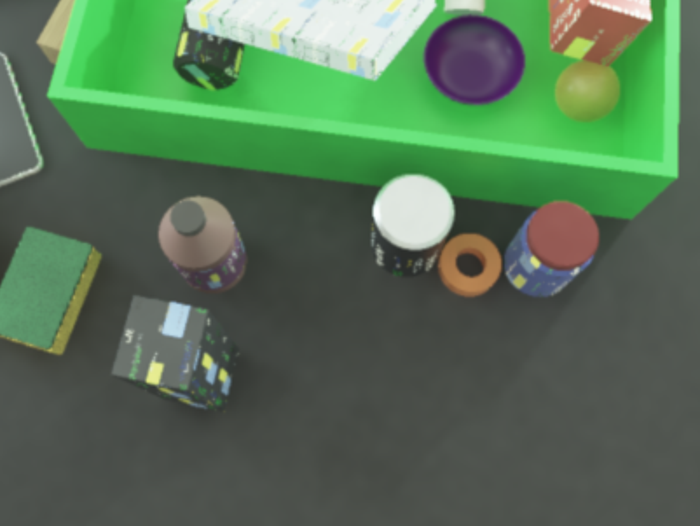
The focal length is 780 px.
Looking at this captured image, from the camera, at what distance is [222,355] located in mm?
711

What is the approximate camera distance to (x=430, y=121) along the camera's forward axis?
86.1 centimetres

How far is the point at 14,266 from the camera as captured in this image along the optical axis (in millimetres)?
779

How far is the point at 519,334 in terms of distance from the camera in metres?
0.80

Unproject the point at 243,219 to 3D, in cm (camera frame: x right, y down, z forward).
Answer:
(-11.5, -4.7, 83.2)

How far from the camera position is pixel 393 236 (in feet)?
2.34

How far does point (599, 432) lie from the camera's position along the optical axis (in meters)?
0.77

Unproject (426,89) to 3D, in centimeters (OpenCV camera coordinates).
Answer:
(8.7, -19.6, 87.2)

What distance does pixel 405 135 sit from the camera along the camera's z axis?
28.71 inches

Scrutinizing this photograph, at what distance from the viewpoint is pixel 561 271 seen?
0.72 meters

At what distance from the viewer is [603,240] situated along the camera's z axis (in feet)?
2.72

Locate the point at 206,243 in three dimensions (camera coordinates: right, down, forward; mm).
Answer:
(-130, -18, 700)
